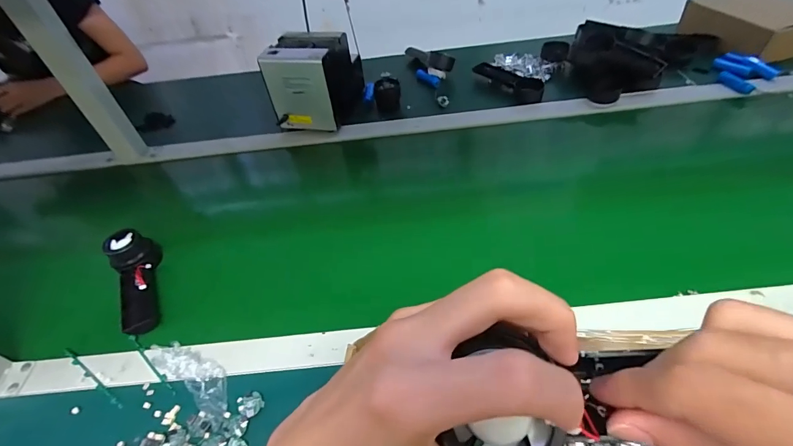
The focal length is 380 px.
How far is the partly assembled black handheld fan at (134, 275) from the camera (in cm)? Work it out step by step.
Opposite edges: (123, 228), (148, 332)
True size ≈ 14.6 cm
Apparent size = √((148 − 123)² + (332 − 228)²) = 107 px
Depth = focal length × true size ÷ apparent size = 380 × 14.6 ÷ 107 = 51.9 cm
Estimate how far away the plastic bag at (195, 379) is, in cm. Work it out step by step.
Opposite edges: (153, 345), (225, 412)
True size ≈ 11.0 cm
Apparent size = √((225 − 153)² + (412 − 345)²) = 98 px
Depth = focal length × true size ÷ apparent size = 380 × 11.0 ÷ 98 = 42.7 cm
